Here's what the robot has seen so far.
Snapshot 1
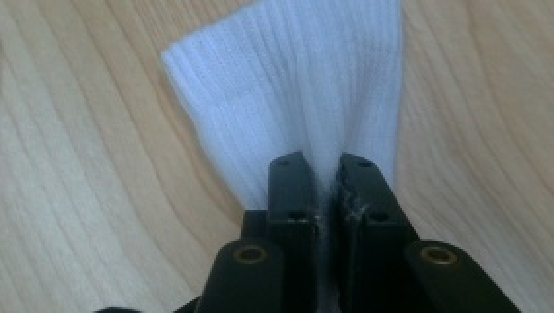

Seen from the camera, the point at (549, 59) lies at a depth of 0.130 metres.
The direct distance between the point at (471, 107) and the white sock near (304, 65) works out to 0.056 metres.
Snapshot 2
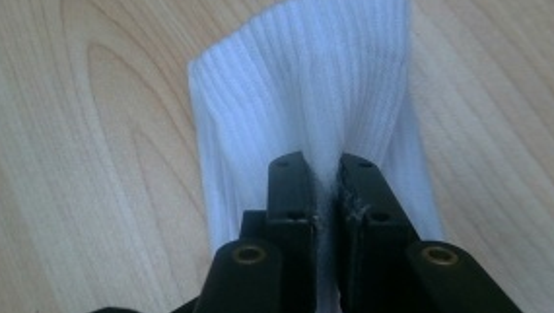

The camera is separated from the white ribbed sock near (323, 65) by 0.107 metres.
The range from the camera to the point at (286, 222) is 0.077 metres.
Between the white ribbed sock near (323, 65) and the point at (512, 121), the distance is 0.075 metres.
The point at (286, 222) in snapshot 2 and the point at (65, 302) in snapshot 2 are 0.095 metres apart.
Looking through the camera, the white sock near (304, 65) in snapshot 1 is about 0.103 metres away.
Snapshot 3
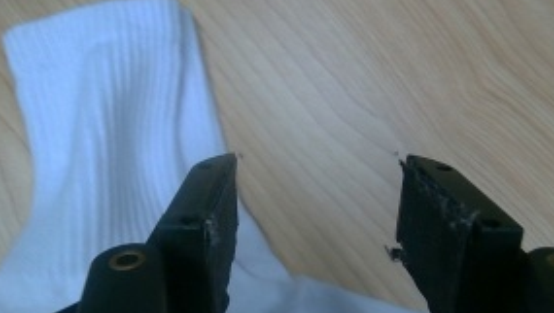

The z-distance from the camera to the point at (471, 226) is 0.070 metres.
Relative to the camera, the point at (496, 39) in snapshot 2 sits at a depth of 0.148 metres.
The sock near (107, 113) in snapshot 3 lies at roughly 0.161 metres from the camera.
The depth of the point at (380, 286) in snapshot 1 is 0.076 metres.
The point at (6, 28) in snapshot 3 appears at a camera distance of 0.190 metres.
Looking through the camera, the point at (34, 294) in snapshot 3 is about 0.133 metres away.
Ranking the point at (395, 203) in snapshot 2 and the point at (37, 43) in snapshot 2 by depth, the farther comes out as the point at (37, 43) in snapshot 2.
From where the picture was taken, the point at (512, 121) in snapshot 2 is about 0.140 metres away.
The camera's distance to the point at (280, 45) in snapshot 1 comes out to 0.104 metres.
